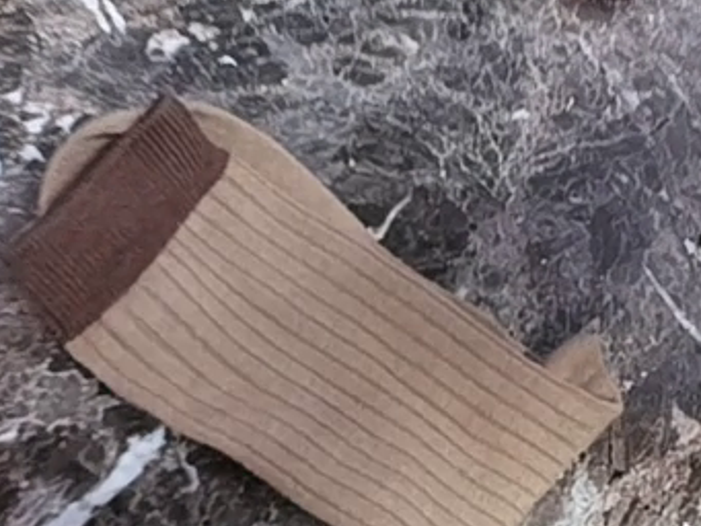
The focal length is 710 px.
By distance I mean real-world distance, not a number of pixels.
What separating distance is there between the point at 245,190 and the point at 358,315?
4.8 centimetres

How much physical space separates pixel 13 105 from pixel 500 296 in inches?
6.58

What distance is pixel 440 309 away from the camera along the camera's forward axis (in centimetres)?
20.9

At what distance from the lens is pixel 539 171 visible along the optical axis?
0.256 meters

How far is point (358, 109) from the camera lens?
0.242m

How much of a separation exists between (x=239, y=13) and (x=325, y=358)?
0.135 meters

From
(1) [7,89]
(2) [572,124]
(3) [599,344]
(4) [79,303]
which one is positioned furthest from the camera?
(2) [572,124]

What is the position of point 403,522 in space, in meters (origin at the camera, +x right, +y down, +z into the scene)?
(0.013, 0.067, 0.174)

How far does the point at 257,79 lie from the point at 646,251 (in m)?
0.159

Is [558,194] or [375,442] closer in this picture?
[375,442]

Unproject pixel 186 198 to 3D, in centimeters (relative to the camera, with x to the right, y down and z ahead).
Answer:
(-4.5, -1.8, 19.0)

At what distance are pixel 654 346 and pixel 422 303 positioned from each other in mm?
93

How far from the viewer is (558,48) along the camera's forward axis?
297 mm

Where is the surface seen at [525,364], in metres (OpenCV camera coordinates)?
(0.053, 0.031, 0.211)

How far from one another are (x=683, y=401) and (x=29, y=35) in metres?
0.260

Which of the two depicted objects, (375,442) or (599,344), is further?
(599,344)

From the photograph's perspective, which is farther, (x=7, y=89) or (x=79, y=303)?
(x=7, y=89)

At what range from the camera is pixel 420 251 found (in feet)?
0.730

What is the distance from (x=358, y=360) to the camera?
19.3 centimetres

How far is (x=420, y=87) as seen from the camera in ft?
0.843

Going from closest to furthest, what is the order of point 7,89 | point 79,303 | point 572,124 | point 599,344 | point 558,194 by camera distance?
1. point 79,303
2. point 7,89
3. point 599,344
4. point 558,194
5. point 572,124

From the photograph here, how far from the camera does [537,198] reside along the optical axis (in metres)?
0.249

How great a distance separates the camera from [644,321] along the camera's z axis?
0.239 metres
